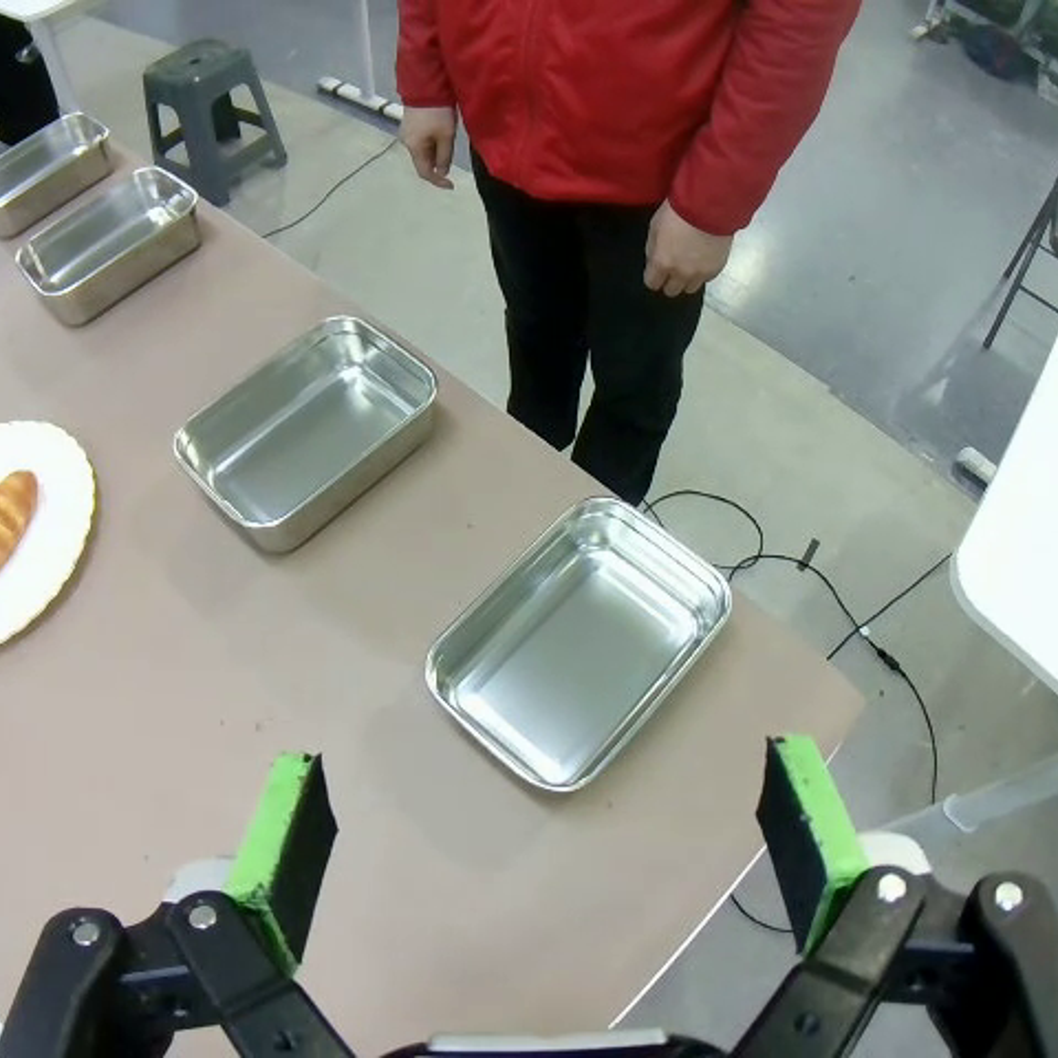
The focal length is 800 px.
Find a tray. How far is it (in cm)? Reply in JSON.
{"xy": [574, 649], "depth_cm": 54.4}
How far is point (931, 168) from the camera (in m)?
2.369
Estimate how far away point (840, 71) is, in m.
2.689
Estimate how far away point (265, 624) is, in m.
0.548
